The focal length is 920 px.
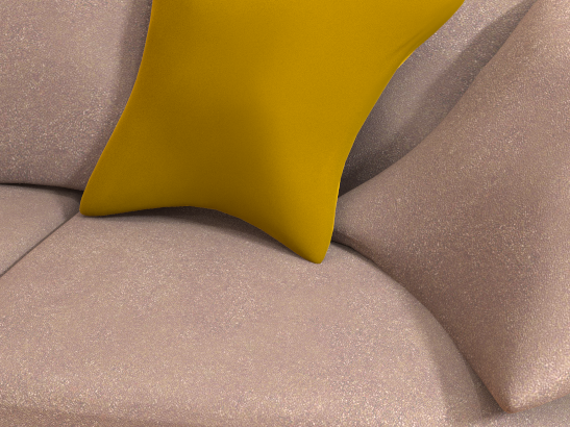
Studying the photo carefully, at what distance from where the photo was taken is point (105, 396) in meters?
1.18

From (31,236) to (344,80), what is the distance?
2.08 feet

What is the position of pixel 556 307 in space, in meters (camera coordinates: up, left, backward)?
(-0.11, -0.32, -1.08)

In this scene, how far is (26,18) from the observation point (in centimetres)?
182

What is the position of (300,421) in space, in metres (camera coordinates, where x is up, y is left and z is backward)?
(-0.26, -0.02, -1.14)

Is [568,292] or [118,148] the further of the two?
[118,148]

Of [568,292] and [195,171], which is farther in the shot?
[195,171]

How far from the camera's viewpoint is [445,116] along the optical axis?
1.65 meters

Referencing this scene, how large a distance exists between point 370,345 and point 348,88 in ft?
1.50

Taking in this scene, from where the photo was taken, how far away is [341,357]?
122cm

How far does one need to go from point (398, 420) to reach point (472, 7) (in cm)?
85

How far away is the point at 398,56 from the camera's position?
1.52 metres

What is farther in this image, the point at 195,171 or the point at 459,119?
the point at 195,171

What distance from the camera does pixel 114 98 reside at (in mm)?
1795

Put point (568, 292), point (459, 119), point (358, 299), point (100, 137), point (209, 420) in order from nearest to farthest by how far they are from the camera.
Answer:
point (568, 292)
point (209, 420)
point (358, 299)
point (459, 119)
point (100, 137)

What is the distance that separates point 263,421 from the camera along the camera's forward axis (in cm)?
114

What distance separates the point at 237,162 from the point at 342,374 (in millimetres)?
471

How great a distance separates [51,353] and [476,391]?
565 mm

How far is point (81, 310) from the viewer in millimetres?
1344

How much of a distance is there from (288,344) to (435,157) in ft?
1.29

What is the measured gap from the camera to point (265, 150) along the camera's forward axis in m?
1.49

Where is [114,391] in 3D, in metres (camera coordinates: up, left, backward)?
(-0.23, 0.22, -1.18)

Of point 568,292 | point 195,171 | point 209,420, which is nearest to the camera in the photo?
point 568,292
